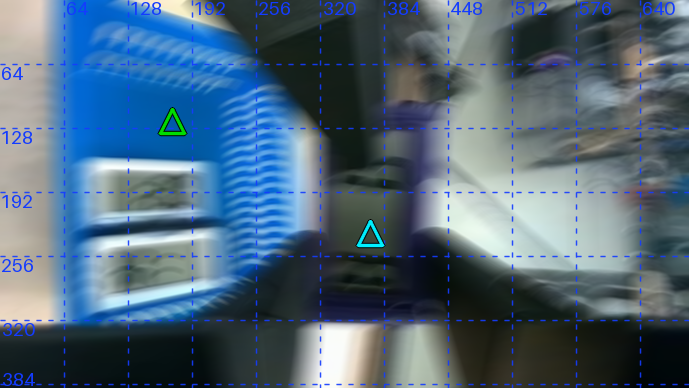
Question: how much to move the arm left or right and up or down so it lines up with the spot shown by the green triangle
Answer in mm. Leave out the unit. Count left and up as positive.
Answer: +121, +20

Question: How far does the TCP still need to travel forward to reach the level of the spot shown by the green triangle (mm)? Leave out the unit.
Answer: 131

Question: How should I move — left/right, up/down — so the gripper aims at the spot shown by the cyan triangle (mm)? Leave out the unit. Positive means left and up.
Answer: +3, +11

